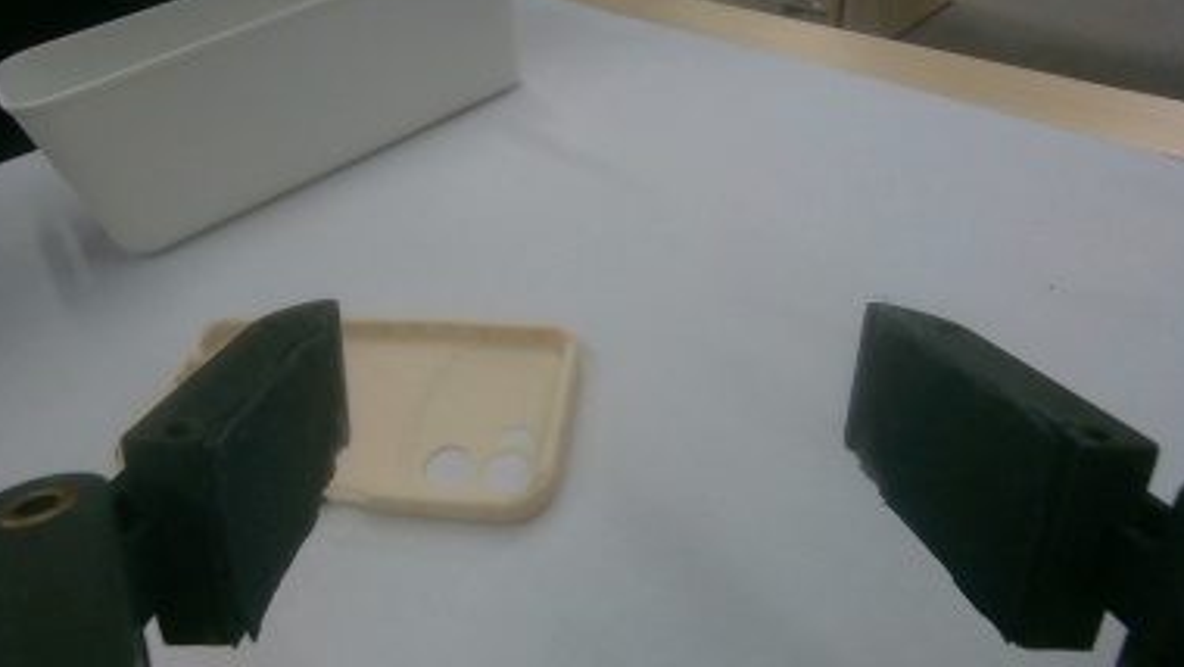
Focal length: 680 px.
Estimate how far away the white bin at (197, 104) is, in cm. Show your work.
Physical span: about 25.7 cm
Edge pixels: (55, 161), (510, 9)
Span in pixels = sqrt((510 - 55)^2 + (161 - 9)^2) = 480 px
Depth = focal length * physical span / span in pixels = 680 * 25.7 / 480 = 36.4 cm
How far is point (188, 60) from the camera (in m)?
0.322
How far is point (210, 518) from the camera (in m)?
0.063
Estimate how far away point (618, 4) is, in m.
0.584
